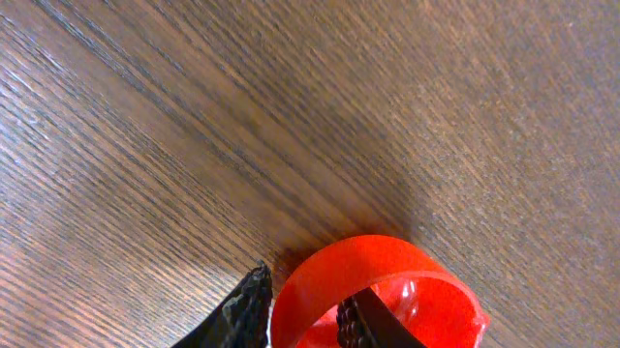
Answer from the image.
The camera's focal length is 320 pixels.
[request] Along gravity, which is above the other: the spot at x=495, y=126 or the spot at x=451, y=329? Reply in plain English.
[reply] The spot at x=451, y=329 is higher.
